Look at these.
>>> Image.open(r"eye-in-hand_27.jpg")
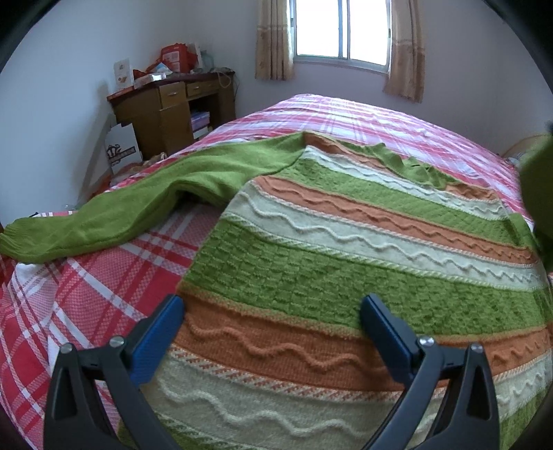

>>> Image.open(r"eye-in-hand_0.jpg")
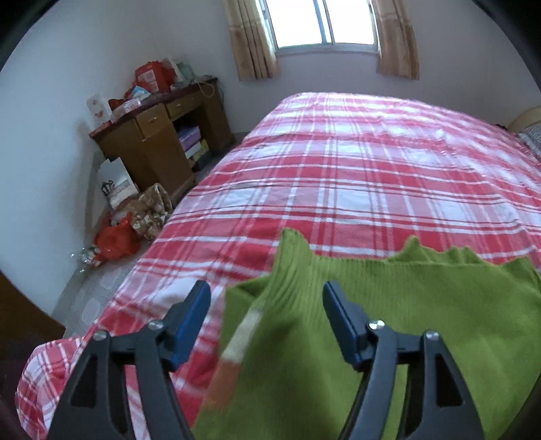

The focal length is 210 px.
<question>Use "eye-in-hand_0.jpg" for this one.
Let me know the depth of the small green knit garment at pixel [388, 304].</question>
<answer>140 mm</answer>
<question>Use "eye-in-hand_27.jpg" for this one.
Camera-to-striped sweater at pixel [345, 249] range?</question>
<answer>130 mm</answer>
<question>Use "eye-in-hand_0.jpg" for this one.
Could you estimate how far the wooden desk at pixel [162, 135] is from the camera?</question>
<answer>1144 mm</answer>
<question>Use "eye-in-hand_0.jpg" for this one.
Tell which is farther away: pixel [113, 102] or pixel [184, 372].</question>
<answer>Pixel [113, 102]</answer>
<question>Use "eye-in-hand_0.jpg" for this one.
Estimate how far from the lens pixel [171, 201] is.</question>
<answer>1302 mm</answer>
